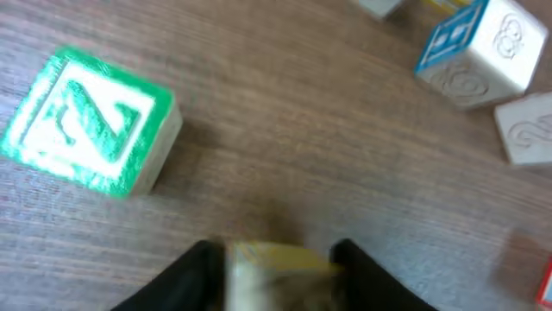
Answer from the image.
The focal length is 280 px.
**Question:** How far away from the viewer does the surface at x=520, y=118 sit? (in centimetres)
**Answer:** About 12.3 centimeters.

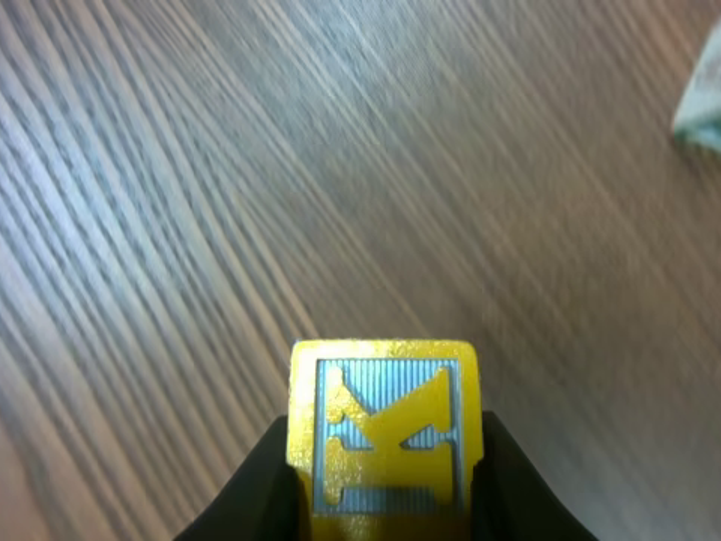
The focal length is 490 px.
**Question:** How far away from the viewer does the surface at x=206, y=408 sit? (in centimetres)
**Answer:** About 16.1 centimeters.

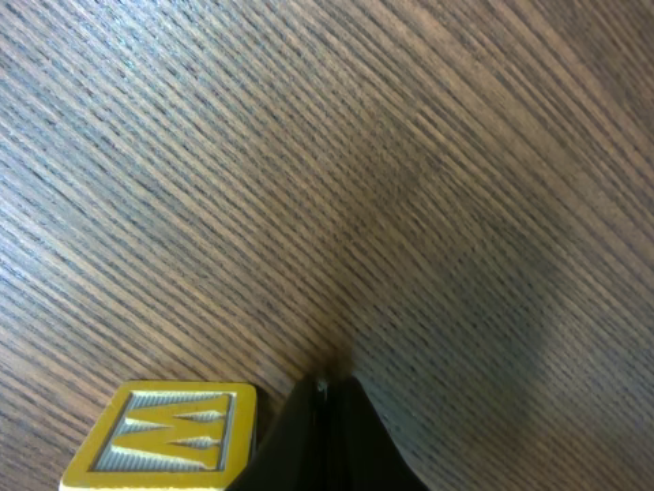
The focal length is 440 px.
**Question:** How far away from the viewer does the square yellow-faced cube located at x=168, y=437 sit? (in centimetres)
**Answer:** About 8.2 centimeters.

